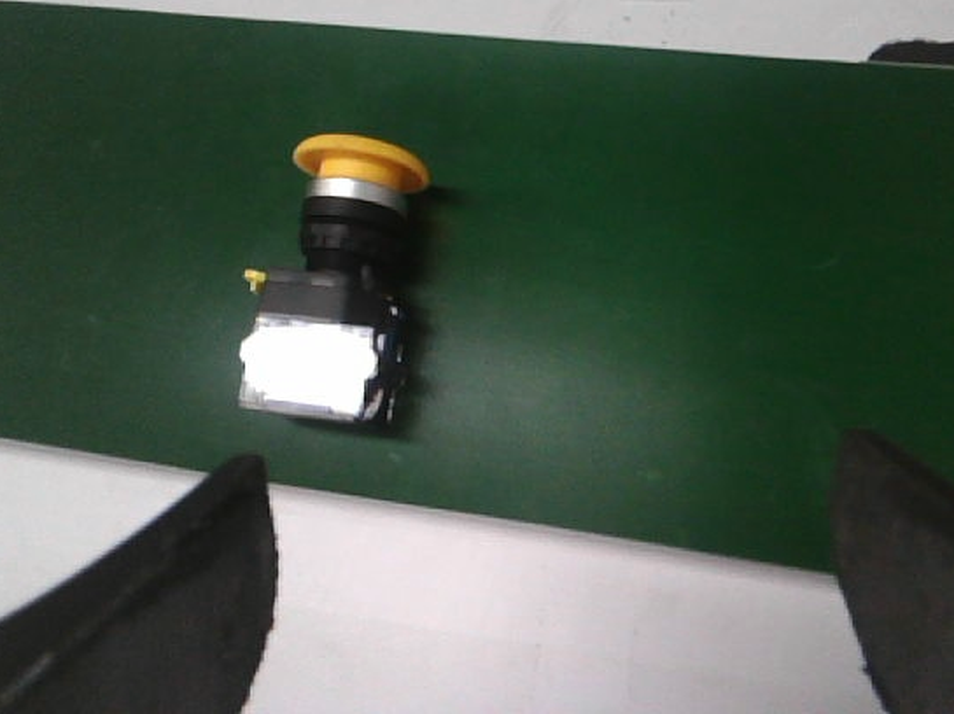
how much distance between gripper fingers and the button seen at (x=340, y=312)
13.7 cm
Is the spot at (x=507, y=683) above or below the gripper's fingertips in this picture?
below
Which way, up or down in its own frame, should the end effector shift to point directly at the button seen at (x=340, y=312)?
down
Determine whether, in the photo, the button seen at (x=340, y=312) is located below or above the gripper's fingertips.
above
